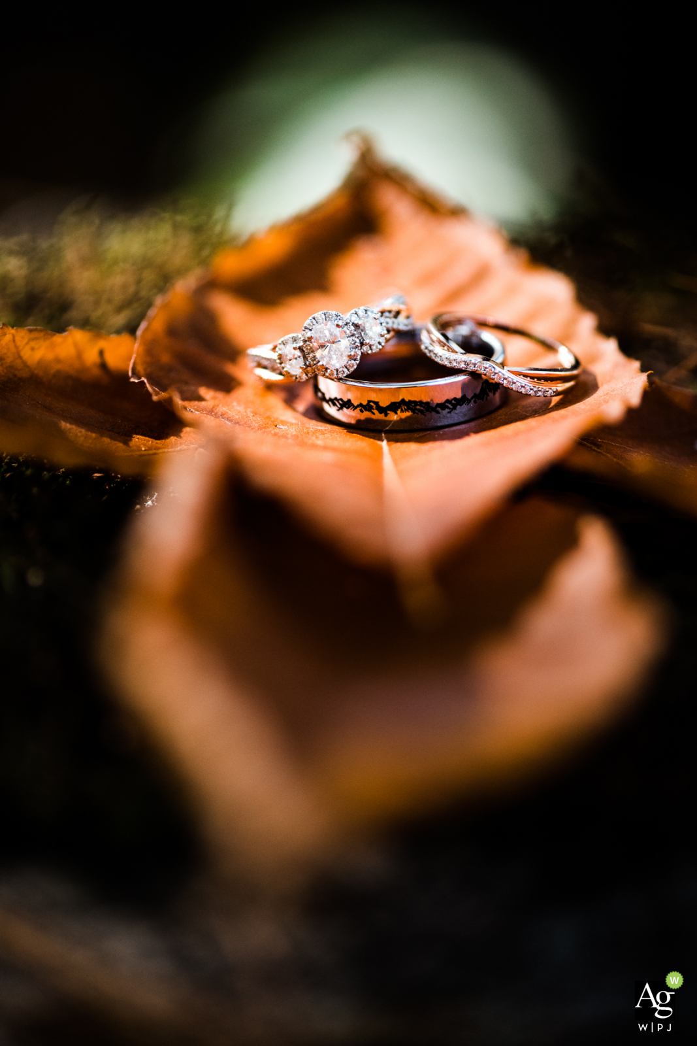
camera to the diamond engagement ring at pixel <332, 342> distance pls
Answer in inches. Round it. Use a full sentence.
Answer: Along the camera's viewing axis, the diamond engagement ring at pixel <332, 342> is 4 in out.
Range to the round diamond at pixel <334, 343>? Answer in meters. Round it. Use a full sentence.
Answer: The camera sees the round diamond at pixel <334, 343> at a depth of 0.11 m.
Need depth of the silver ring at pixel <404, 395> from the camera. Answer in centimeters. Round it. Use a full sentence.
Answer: The depth of the silver ring at pixel <404, 395> is 10 cm.
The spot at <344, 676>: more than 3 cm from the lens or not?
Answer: yes
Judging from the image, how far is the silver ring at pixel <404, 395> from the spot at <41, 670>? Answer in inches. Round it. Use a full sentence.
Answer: The distance of the silver ring at pixel <404, 395> from the spot at <41, 670> is about 2 in.
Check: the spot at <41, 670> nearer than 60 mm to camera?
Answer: no
